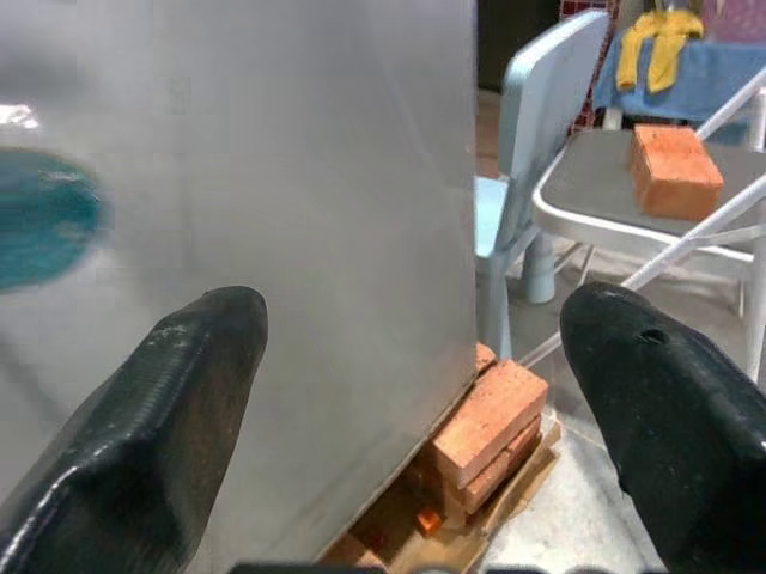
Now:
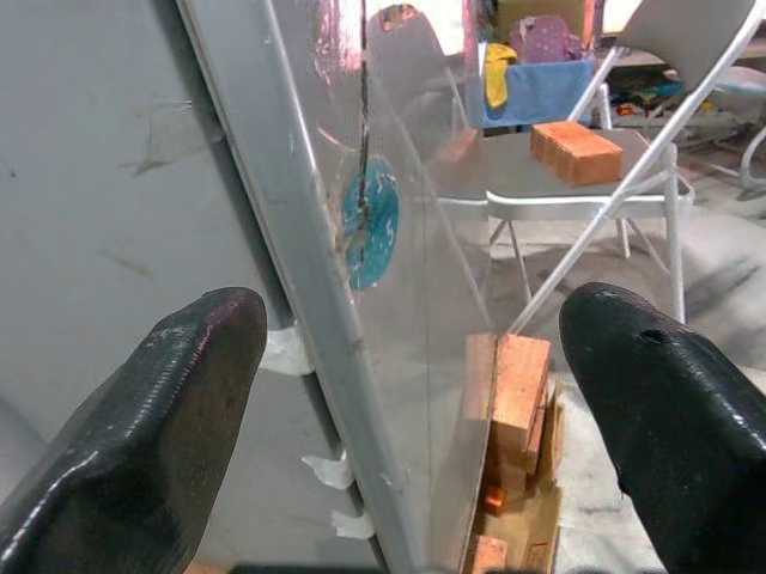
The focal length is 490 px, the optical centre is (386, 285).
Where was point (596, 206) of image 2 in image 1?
[660, 245]
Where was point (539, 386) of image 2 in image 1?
[509, 427]
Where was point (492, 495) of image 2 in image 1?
[425, 515]
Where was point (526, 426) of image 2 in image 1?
[464, 465]
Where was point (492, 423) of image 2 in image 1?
[429, 445]
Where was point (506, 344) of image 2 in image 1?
[499, 370]
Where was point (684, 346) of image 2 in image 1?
on the gripper
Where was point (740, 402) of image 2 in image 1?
on the gripper
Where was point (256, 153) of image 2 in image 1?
out of view
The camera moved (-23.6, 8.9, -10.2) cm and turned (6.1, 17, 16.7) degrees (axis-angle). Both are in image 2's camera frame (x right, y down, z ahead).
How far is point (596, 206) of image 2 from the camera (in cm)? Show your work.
Same point in image 1: (660, 245)
Lens distortion: small
Corrected for the turn = (660, 245) rotated by (-6.1, -17, -16.7) degrees = (480, 250)
Parallax in x = 480 − 596 = -116 px
Pixels from centre = 480 − 386 = 94 px
Depth = (focal length × move right − pixels from centre × move ahead) ÷ parallax = (490 × (-23.6) − 94 × (-10.2)) ÷ (-116) = (-11564 − (-958.8)) ÷ (-116) = -10605.2 ÷ (-116) = 91.4 cm
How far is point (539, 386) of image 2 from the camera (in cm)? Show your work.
Same point in image 1: (509, 427)
Lens distortion: small
Corrected for the turn = (509, 427) rotated by (-6.1, -17, -16.7) degrees = (407, 457)
Parallax in x = 407 − 539 = -132 px
Pixels from centre = 407 − 386 = 21 px
Depth = (focal length × move right − pixels from centre × move ahead) ÷ parallax = (490 × (-23.6) − 21 × (-10.2)) ÷ (-132) = (-11564 − (-214.2)) ÷ (-132) = -11349.8 ÷ (-132) = 86.0 cm
